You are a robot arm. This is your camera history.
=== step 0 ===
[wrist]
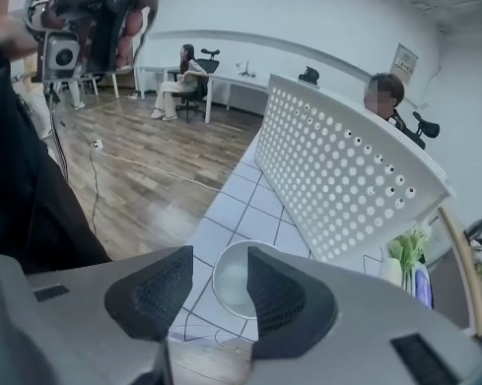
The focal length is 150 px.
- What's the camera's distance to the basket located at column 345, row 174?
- Approximately 0.18 meters
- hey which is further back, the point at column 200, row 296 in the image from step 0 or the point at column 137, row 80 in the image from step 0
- The point at column 137, row 80 in the image from step 0
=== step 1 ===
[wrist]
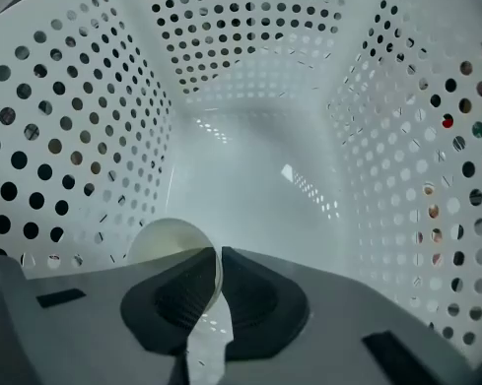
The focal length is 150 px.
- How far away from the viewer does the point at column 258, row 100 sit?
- Approximately 0.17 meters
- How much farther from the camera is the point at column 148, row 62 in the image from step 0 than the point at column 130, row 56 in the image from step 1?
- 2.18 meters
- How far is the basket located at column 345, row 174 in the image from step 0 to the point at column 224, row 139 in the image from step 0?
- Approximately 1.97 meters
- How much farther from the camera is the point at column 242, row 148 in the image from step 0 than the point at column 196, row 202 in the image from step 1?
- 1.77 meters
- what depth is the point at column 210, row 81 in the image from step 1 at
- Approximately 0.14 meters
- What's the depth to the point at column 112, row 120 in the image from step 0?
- Approximately 1.75 meters
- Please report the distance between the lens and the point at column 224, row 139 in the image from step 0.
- Approximately 1.98 meters
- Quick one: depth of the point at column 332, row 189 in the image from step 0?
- Approximately 0.20 meters
